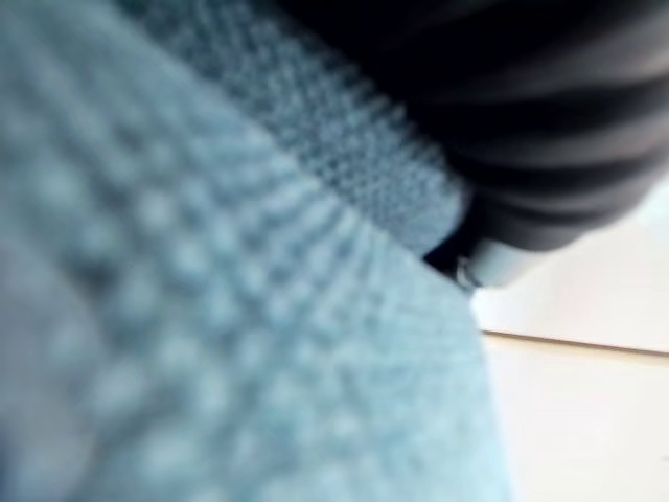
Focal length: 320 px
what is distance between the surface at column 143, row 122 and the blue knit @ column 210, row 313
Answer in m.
0.020 metres.
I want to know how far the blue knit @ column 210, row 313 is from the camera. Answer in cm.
3.2 centimetres.
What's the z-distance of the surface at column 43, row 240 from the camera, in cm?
2.5 centimetres.
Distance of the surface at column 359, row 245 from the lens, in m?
0.047 metres.
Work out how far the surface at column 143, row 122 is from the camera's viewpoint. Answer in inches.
1.2 inches.
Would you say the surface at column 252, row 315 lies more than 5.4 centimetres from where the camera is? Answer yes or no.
No.
